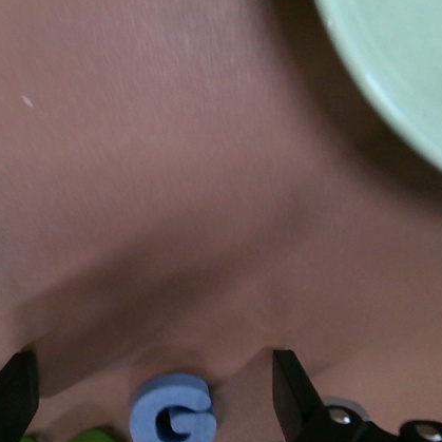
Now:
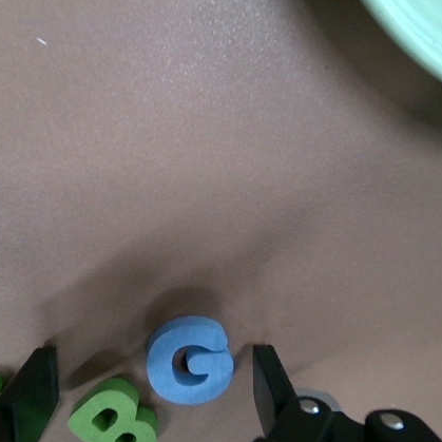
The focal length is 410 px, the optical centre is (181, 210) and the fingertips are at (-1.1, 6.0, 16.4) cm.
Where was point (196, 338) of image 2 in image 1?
[180, 398]
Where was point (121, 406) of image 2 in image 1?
out of view
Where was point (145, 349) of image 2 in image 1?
[129, 406]
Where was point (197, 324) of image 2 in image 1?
[181, 384]
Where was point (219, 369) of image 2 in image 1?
[202, 428]
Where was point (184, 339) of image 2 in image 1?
[167, 398]
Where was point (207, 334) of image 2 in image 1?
[190, 395]
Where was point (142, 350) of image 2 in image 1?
[125, 405]
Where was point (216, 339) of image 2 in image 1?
[200, 399]
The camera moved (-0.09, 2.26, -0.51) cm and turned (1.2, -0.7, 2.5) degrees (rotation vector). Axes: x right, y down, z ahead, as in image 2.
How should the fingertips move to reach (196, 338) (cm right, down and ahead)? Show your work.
In image 1: (180, 398)
Lens distortion: small
With the camera's turn undone = (180, 398) rotated by (-1.2, 0.7, -2.5) degrees = (193, 408)
Shift in y = 408 - 338 = 70 px
Pixels from centre = 408 - 210 = 198 px
Depth = (focal length * move down - pixels from centre * move ahead) / shift = (410 * 2.26 - 198 * (-0.51)) / 70 = (926.6 - (-100.98)) / 70 = 1027.58 / 70 = 14.7 cm
Right of the camera = (x - centre x) * depth / focal length = (196 - 181) * 14.7 / 410 = 0.5 cm
Down from the camera = (y - centre y) * depth / focal length = (338 - 210) * 14.7 / 410 = 4.6 cm
Offset = (right, down, depth) - fingertips = (0.5, 4.6, 14.7) - (-1.1, 6.0, 16.4) = (1.6, -1.4, -1.7) cm
Between the fingers? maybe
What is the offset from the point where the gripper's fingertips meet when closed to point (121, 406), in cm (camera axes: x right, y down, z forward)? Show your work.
In image 1: out of view, so can't triangulate
Depth ~ 14.9 cm
Right of the camera = (x - centre x) * depth / focal length = (121 - 181) * 14.9 / 410 = -2.2 cm
Down from the camera = (y - centre y) * depth / focal length = (406 - 210) * 14.9 / 410 = 7.1 cm
Offset = (right, down, depth) - fingertips = (-2.2, 7.1, 14.9) - (-1.1, 6.0, 16.4) = (-1.1, 1.1, -1.5) cm
Between the fingers? maybe
